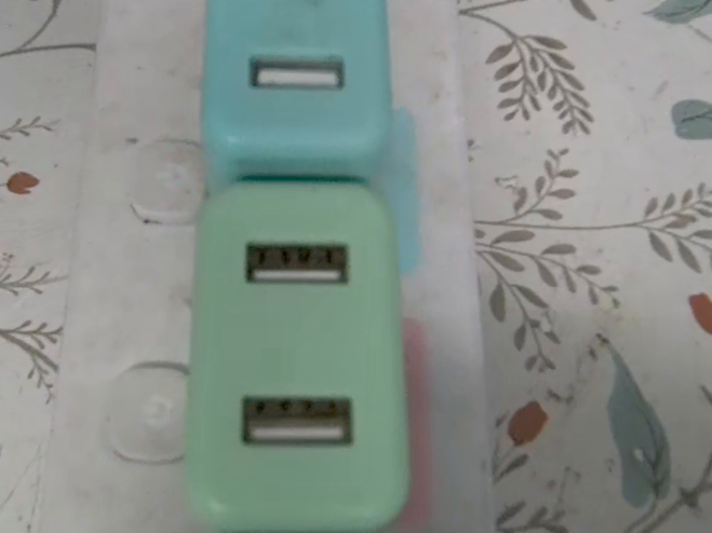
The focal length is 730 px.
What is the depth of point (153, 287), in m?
0.135
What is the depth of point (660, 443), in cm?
15.9
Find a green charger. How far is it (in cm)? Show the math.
Pixel: (298, 415)
Edges: (191, 359), (402, 359)
Size in the image = 402 - 191 = 211 px
Physical size ≈ 2.5 cm
Depth = focal length · physical size / size in the image = 730 · 2.5 / 211 = 8.6 cm
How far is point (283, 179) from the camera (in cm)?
9.6
